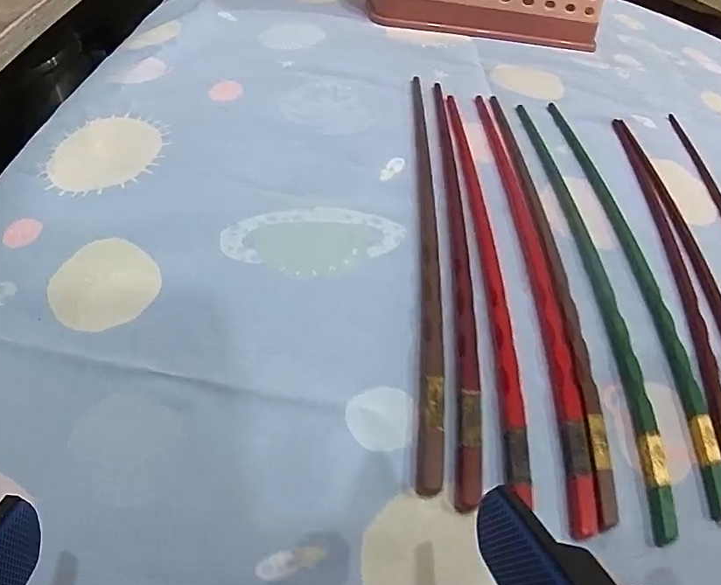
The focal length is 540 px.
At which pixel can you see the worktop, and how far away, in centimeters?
[182, 330], 18.7 centimeters

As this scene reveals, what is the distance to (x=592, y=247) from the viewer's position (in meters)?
0.228

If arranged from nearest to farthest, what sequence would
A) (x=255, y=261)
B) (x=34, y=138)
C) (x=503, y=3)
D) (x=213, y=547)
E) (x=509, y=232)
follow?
(x=213, y=547) → (x=255, y=261) → (x=509, y=232) → (x=34, y=138) → (x=503, y=3)

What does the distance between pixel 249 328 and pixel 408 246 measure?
7.5cm

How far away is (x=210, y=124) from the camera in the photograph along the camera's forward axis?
0.876 ft

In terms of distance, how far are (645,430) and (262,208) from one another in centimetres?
17.9

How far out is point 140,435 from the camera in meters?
0.160

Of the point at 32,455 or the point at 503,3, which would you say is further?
the point at 503,3

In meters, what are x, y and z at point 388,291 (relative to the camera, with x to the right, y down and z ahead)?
(0.011, 0.000, 0.206)

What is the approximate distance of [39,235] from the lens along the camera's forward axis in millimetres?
211

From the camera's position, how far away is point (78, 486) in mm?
145

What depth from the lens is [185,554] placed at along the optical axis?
13.7 centimetres

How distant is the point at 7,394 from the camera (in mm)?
162

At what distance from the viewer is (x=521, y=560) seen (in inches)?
3.67

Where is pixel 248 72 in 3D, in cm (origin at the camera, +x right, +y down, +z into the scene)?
(-6.3, -13.5, 30.4)

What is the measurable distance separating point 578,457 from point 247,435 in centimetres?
11.1

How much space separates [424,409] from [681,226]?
0.600 feet

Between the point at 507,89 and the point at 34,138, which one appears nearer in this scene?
the point at 34,138
